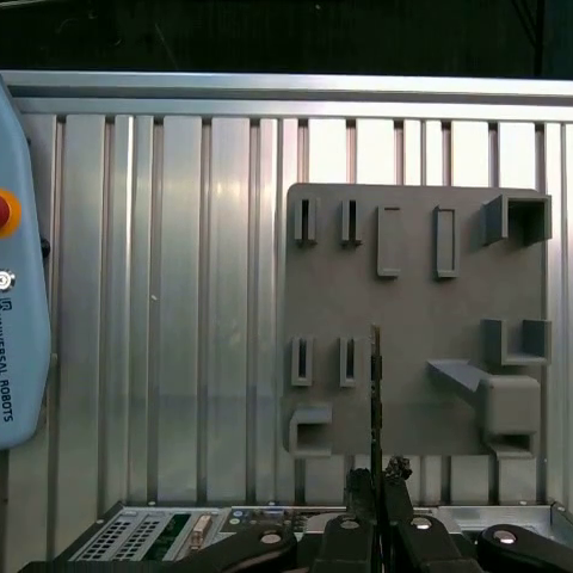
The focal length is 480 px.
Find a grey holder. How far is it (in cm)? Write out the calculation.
Location: (525, 346)
Edge pixels: (484, 342), (550, 342)
Size in pixels = 550 - 484 = 66 px
Actual size ≈ 4.9 cm
Depth = focal length · actual size / size in pixels = 480 · 4.9 / 66 = 35.6 cm
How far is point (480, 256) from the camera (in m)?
0.384
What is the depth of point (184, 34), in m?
1.213
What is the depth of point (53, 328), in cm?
37.8
